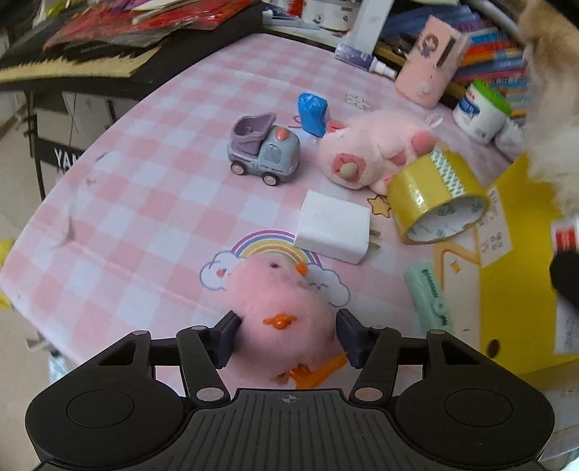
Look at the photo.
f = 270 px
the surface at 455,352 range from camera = 7.8 centimeters
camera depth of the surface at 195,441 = 4.3 centimeters
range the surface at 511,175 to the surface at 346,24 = 55.8 centimeters
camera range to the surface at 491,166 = 36.1 centimeters
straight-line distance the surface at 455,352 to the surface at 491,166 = 44.6 centimeters
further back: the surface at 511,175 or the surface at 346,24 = The surface at 346,24
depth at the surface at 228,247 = 19.3 centimeters
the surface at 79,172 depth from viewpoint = 19.5 centimeters
